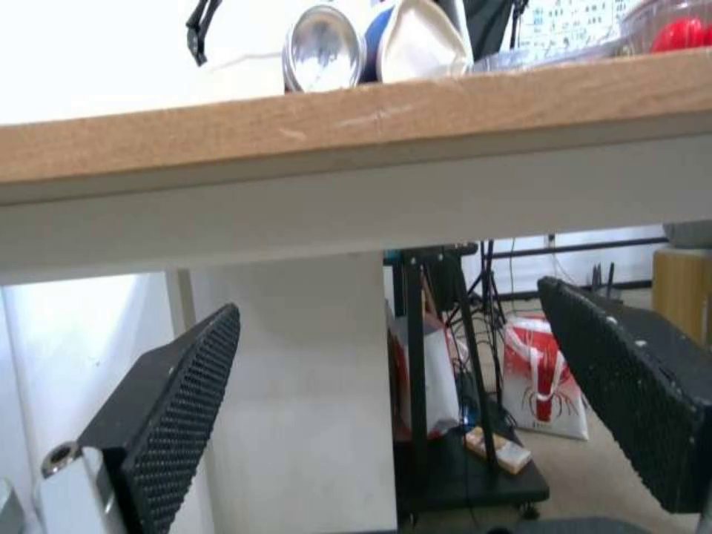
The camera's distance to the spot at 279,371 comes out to 0.874 m.
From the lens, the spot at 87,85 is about 0.801 m away.
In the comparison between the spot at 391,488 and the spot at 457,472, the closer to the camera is the spot at 391,488.
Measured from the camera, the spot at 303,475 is 0.906 m away.
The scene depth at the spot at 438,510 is 0.978 m.
